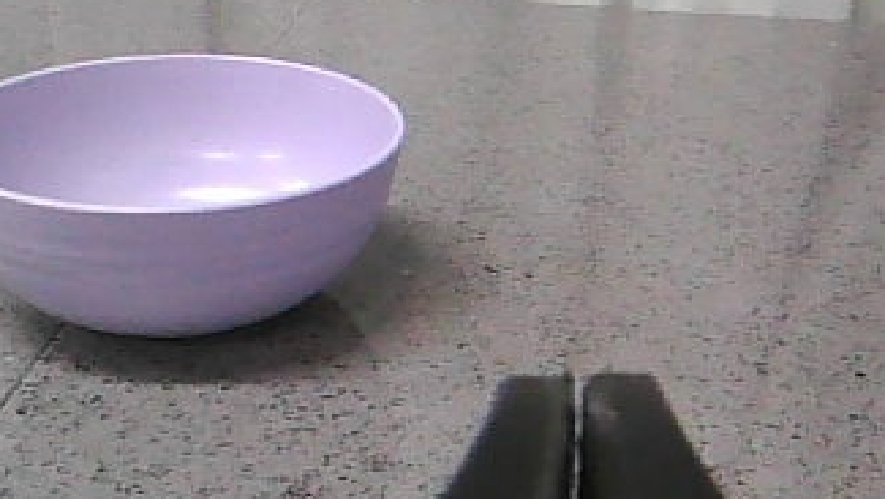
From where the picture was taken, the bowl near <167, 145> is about 456 mm away.
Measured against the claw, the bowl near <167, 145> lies left.
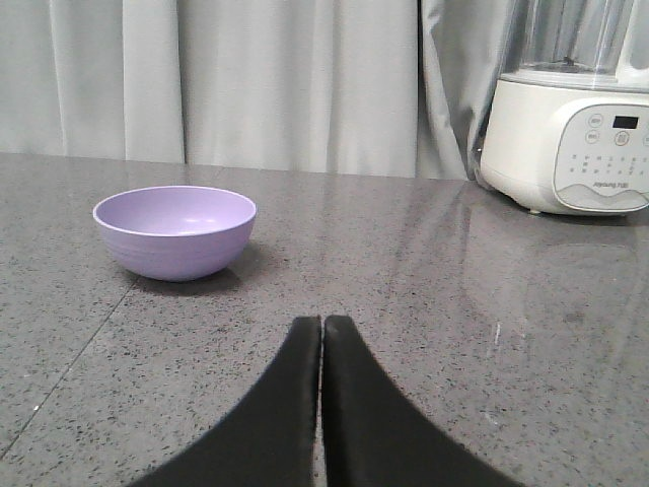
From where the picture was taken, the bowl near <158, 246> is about 377 mm away.
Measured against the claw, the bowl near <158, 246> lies left.
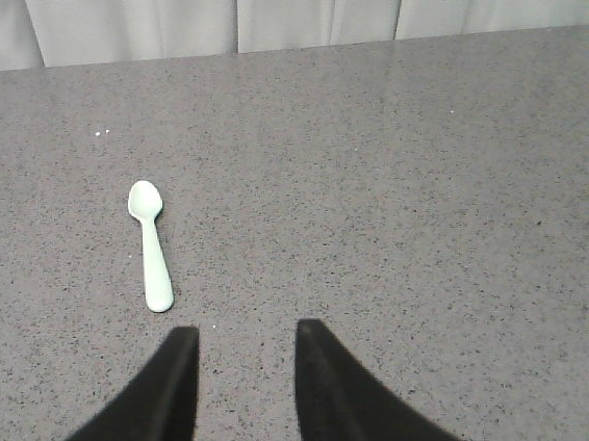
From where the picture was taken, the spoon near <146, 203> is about 494 mm away.
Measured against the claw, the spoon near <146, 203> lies left.
